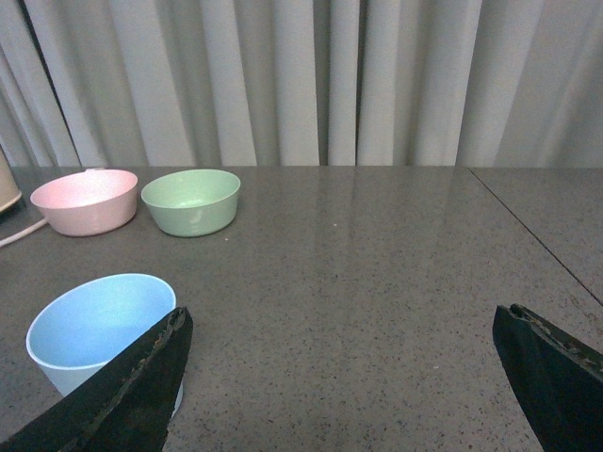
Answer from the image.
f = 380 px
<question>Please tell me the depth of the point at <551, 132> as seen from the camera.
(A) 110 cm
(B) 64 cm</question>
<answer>B</answer>
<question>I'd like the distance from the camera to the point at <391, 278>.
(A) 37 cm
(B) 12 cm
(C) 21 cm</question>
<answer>A</answer>
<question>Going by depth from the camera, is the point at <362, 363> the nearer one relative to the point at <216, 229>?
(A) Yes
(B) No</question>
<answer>A</answer>
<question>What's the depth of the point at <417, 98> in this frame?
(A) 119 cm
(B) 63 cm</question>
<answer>B</answer>
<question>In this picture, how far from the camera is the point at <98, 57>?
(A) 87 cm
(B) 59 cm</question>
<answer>B</answer>
